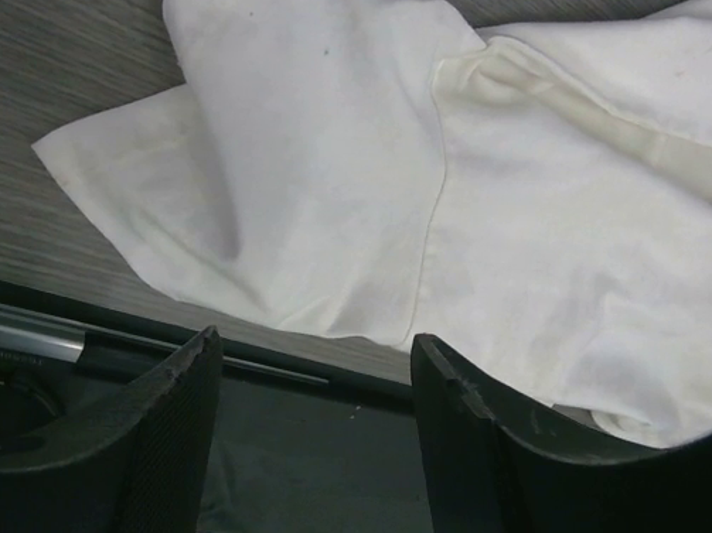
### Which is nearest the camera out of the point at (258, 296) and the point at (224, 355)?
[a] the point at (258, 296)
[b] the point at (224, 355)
a

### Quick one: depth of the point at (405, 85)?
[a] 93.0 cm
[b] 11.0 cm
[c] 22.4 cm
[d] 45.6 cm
c

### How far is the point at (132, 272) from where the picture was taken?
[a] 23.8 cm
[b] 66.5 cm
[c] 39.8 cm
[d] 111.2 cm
a

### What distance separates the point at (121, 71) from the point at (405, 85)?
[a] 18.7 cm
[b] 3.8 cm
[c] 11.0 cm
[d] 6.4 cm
c

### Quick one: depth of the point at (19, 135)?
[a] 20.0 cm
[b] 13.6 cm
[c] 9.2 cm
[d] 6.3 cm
a

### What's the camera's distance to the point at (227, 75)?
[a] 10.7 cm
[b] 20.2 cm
b

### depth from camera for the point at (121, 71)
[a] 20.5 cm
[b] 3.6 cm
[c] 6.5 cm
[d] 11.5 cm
a

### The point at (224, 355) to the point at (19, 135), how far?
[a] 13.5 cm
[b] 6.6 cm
a

